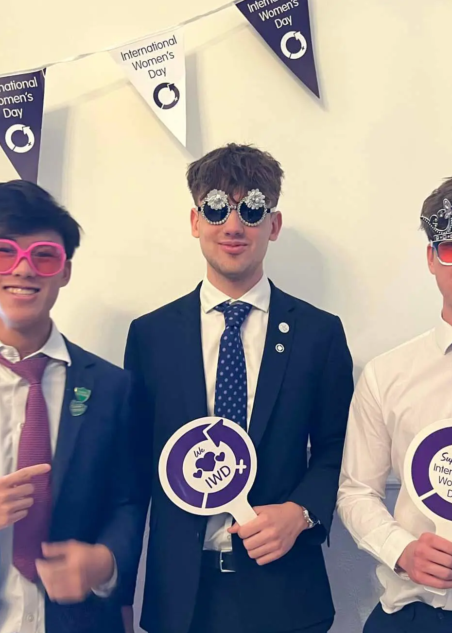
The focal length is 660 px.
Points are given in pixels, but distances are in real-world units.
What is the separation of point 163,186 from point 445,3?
93 cm

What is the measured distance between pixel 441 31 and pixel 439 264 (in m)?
0.89

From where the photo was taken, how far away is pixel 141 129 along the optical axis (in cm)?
191

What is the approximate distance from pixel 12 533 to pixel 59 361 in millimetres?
355

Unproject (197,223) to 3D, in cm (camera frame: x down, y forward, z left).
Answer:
(-20, 146, 6)

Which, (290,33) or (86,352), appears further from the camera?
(290,33)

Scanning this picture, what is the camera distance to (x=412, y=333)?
6.14 feet

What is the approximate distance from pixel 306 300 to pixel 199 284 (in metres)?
0.40

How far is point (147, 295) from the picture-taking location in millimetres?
1886

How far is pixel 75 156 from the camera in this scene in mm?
1912

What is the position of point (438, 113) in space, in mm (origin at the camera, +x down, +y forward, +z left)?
(-562, 1895, -593)

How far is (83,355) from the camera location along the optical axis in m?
1.39

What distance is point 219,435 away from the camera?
1.32m

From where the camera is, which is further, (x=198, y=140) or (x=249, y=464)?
(x=198, y=140)

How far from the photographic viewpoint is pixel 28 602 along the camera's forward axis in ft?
4.21

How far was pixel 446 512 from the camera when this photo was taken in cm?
120

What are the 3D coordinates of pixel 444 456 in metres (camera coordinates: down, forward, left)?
(0.27, 1.23, -0.42)

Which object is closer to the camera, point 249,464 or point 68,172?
point 249,464

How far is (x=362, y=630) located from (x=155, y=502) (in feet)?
2.41

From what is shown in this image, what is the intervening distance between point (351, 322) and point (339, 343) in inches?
15.6

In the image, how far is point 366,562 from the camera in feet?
5.86
